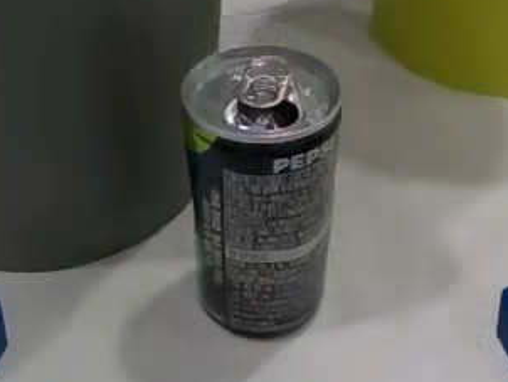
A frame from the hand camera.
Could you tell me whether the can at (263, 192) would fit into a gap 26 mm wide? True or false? False
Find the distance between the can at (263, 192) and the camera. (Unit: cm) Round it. 21 cm
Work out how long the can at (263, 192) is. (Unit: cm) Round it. 11 cm
